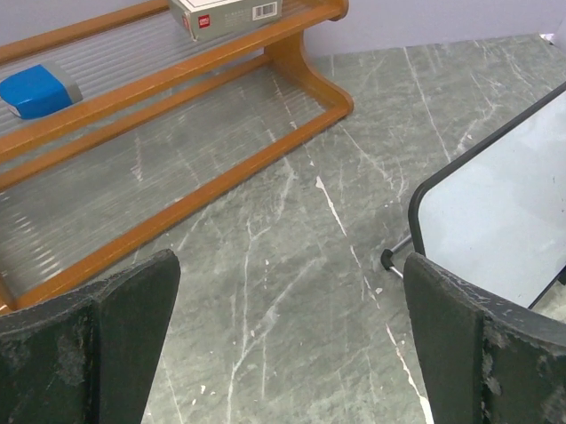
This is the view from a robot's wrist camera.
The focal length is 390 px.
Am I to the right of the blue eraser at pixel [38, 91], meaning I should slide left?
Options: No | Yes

Yes

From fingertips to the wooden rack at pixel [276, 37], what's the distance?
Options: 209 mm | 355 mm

355 mm

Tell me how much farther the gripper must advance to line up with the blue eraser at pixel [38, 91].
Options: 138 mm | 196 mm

196 mm

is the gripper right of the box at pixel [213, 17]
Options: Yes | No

Yes

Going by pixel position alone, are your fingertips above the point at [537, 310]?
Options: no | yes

yes

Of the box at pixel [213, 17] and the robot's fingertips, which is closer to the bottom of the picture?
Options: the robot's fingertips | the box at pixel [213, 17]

the robot's fingertips

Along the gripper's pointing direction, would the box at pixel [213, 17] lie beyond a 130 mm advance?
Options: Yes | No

Yes

